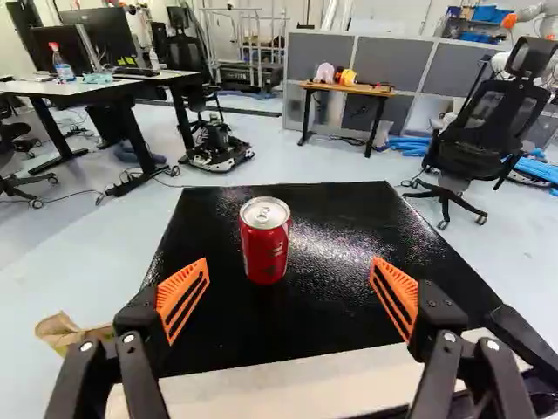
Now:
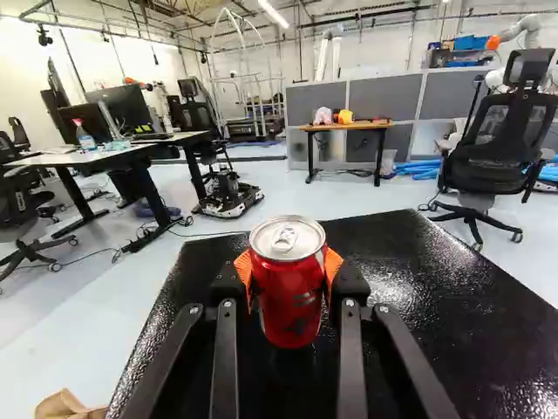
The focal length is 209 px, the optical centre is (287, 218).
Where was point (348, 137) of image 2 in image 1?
[347, 101]
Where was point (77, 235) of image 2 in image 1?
[56, 173]
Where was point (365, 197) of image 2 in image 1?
[354, 167]
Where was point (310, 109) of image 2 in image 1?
[313, 63]
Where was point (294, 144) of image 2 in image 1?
[290, 101]
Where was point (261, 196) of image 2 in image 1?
[251, 154]
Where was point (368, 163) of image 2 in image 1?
[363, 132]
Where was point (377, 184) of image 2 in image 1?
[367, 155]
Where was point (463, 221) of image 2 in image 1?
[437, 200]
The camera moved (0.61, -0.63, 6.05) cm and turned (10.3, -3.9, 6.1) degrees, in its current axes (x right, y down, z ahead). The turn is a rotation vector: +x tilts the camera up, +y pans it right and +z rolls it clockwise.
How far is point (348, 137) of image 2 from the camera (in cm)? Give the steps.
Match in image 1: (347, 101)
Lens distortion: small
With the camera's turn undone = (347, 101) rotated by (-10.3, 3.9, -6.1) degrees = (347, 139)
Disparity in y = 139 - 137 = 2 px, too small to triangulate
Depth: about 281.9 cm
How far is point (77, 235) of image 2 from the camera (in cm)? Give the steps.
Match in image 1: (56, 173)
Lens distortion: too large to triangulate
Depth: about 208.9 cm
